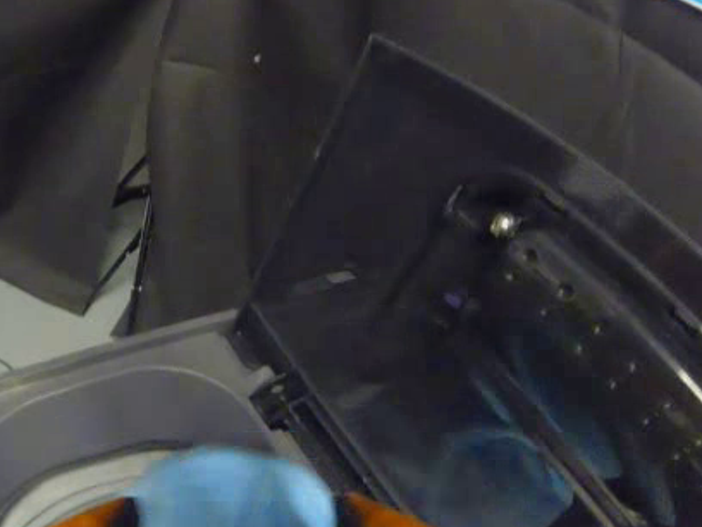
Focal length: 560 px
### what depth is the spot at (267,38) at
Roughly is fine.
about 0.76 m

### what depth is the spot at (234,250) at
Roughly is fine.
about 0.93 m

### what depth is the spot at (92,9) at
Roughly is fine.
about 0.72 m

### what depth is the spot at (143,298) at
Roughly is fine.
about 1.09 m

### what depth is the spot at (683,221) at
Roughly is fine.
about 0.43 m

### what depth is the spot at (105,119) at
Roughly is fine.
about 0.91 m

